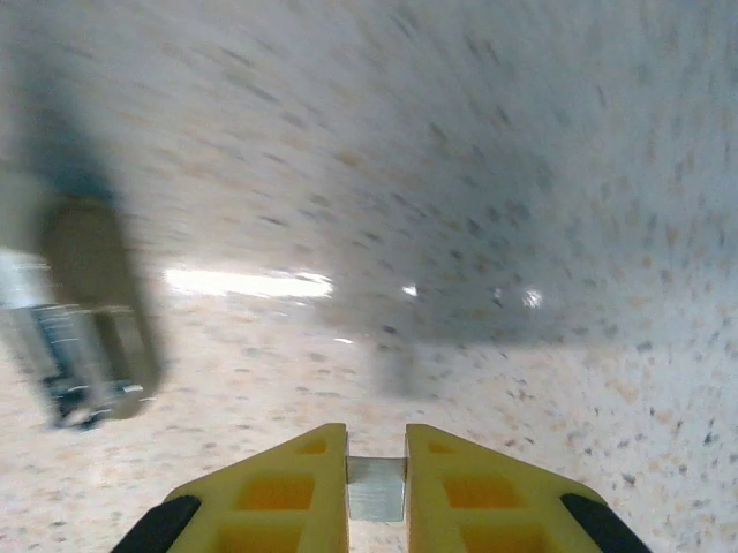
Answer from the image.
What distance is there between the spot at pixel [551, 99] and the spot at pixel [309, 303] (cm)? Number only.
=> 6.9
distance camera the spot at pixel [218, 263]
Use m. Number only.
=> 0.109
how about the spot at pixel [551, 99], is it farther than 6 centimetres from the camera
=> yes
